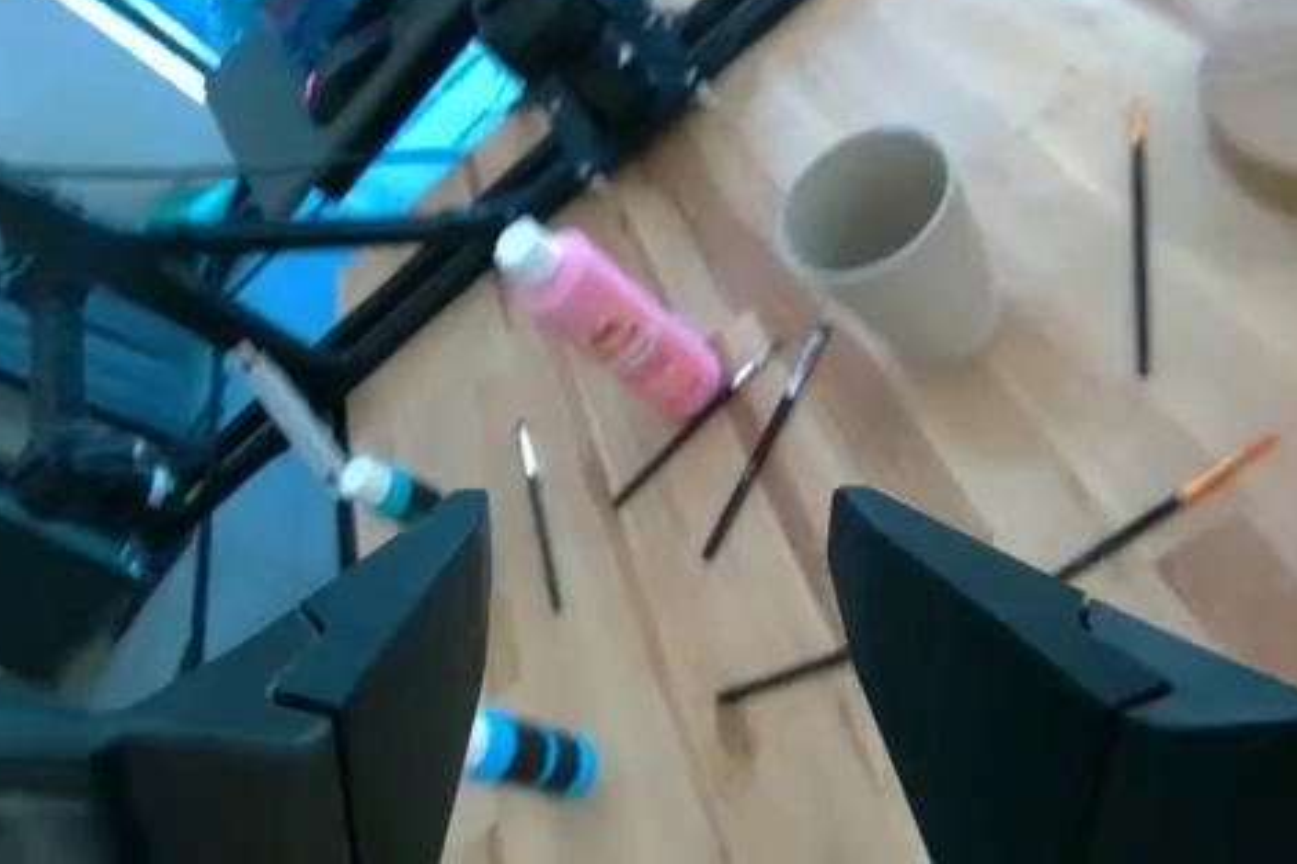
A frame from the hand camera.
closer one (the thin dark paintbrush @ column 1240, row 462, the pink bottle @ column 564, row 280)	thin dark paintbrush
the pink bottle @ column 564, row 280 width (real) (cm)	4.3
